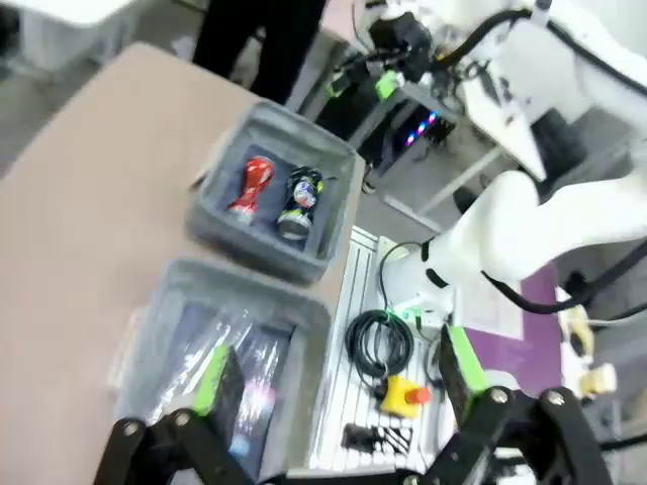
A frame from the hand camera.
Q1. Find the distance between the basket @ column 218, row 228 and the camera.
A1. Approximately 0.493 m.

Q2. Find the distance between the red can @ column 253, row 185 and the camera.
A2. Approximately 0.583 m.

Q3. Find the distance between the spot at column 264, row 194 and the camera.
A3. Approximately 0.630 m.

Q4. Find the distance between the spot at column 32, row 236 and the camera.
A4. Approximately 0.402 m.

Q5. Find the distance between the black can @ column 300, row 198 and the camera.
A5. Approximately 0.617 m.

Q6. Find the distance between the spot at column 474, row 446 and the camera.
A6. Approximately 0.077 m.

